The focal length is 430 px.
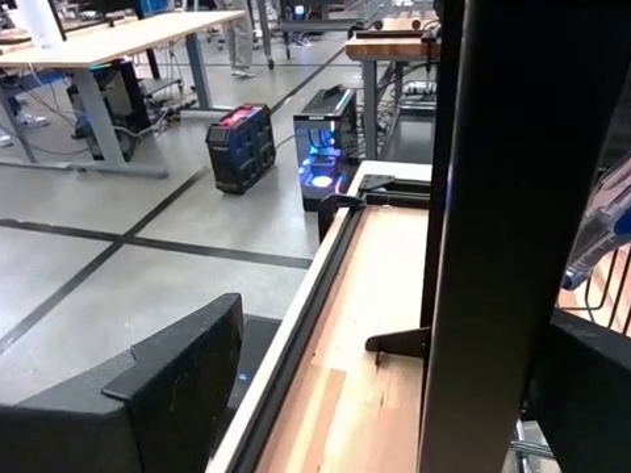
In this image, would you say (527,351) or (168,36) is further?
(168,36)

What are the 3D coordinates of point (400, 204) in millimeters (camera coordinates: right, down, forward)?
(152, -57, 757)

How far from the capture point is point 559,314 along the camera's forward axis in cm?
8.7

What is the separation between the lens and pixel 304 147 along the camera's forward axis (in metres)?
2.180

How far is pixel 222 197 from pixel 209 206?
0.366ft

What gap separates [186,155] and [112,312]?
1.574m

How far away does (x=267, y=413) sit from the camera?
424 mm

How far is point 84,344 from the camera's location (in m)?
1.642

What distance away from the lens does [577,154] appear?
0.206 ft

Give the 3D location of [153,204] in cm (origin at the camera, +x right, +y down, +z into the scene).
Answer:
(-93.9, -18.7, 252.4)

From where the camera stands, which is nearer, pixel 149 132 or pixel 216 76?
pixel 149 132

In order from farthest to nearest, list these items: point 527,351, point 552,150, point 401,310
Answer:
point 401,310 > point 527,351 > point 552,150

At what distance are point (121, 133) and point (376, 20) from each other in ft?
6.363

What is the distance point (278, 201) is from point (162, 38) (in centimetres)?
123.4

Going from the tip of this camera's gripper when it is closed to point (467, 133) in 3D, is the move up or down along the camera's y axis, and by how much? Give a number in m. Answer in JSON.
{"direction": "up", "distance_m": 0.036}

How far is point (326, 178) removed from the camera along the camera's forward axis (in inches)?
87.83

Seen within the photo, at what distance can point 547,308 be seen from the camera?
0.078 m

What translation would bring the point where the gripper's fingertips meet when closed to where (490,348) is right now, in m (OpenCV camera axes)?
(0.020, 0.003, -0.023)

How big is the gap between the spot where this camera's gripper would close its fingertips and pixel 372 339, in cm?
39.3

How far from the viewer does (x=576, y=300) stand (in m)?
0.531

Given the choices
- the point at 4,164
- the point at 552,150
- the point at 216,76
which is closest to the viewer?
the point at 552,150

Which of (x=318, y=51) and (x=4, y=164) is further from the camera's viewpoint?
(x=318, y=51)

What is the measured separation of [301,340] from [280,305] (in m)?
1.230

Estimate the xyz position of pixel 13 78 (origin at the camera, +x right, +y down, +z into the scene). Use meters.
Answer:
(-1.977, -1.040, 2.889)

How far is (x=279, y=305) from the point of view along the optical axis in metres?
1.715

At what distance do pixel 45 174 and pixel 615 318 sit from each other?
3391 mm

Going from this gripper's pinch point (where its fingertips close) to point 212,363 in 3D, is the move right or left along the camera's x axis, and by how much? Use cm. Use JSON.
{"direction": "left", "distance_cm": 3.6}
